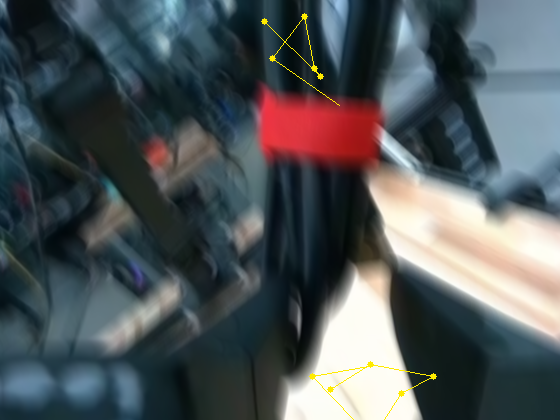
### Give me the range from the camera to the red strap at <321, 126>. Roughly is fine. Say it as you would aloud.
eight centimetres

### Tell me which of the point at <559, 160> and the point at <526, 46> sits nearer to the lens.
the point at <559, 160>

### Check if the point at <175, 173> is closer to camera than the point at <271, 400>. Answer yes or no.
no

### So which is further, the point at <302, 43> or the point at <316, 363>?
the point at <316, 363>

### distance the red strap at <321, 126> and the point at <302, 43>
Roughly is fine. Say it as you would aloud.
two centimetres

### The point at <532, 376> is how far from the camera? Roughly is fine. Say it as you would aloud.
five centimetres

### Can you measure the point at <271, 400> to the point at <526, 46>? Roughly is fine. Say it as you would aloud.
three hundred thirty-eight centimetres

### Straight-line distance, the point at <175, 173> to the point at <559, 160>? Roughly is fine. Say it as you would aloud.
one hundred eighty-two centimetres

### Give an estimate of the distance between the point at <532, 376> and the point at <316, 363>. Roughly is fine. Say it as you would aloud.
forty centimetres

